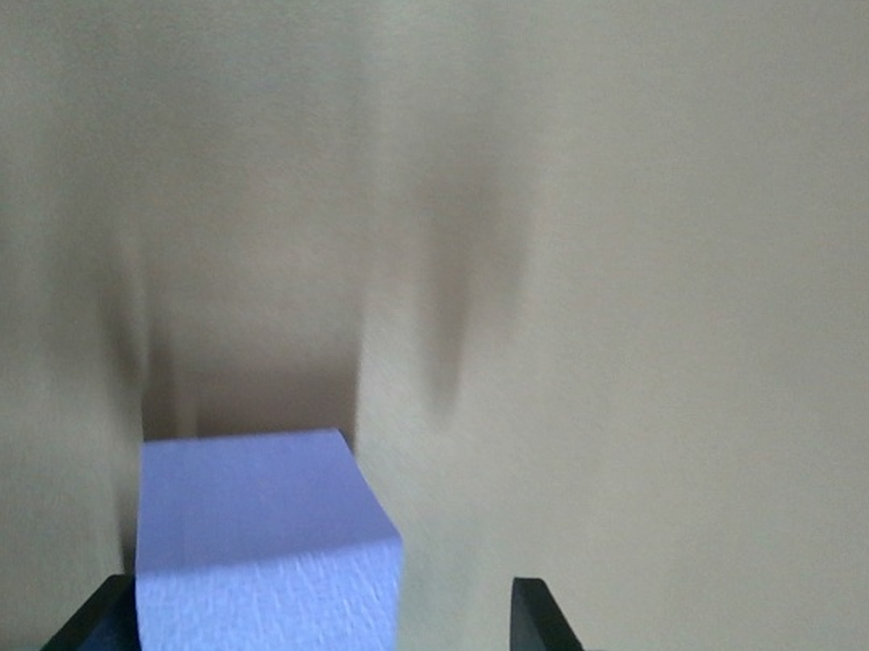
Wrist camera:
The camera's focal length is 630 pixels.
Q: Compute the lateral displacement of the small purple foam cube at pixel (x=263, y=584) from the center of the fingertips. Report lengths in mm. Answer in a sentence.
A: Seen from the wrist camera, the small purple foam cube at pixel (x=263, y=584) is offset from the fingertips by 11 millimetres to the left.
